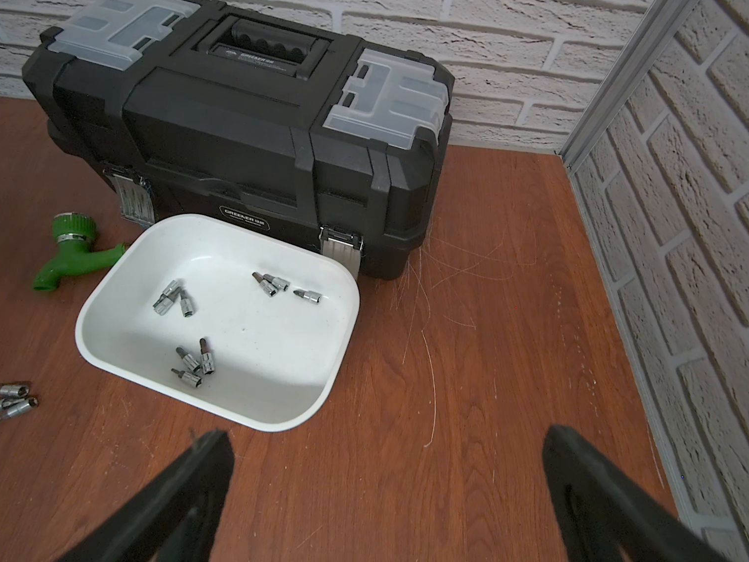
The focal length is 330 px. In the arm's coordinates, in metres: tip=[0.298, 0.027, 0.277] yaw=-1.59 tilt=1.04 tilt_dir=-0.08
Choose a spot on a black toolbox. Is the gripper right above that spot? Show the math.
Black toolbox: at (262, 122)
Going straight down, the gripper lands at: (362, 478)
Offset right in the image ≈ -0.106 m
Offset up in the image ≈ 0.244 m
Image right, in the arm's axes = (cos(yaw), sin(yaw)) = (cos(-1.59), sin(-1.59)) = (-0.019, -1.000)
Image up, in the arm's axes = (-sin(yaw), cos(yaw)) = (1.000, -0.019)
Move = offset right × image right + offset up × image up = -0.106 × (-0.019, -1.000) + 0.244 × (1.000, -0.019) = (0.246, 0.101) m
New position = tip + move = (0.298, 0.027) + (0.246, 0.101) = (0.544, 0.128) m
Length of the move = √(0.246² + 0.101²) = 0.266 m
Lined up (within 0.02 m)? 0.266 ≥ 0.02, so no
